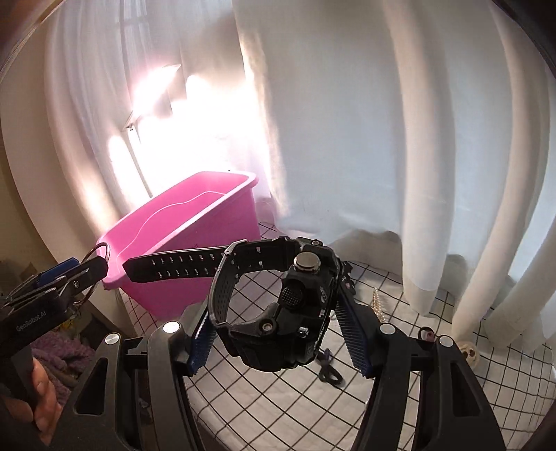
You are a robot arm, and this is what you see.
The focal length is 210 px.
Let me check the distance from the black watch at pixel (278, 309) to the pink bin at pixel (188, 222). [mm] Digits only.
277
For the surface at (289, 294) and the surface at (207, 145), whose distance to the camera is larger?
surface at (207, 145)
Distance of the surface at (264, 198) from the lens? [mm] Digits only.
559
Could you estimate how far the black watch at pixel (278, 309) is from the camera? [mm] Digits only.
88
Along the viewing direction, how far away is the pink bin at pixel (188, 222)? [mm] Digits only.
318
what depth is the surface at (410, 322) at
[mm] Digits only.
298
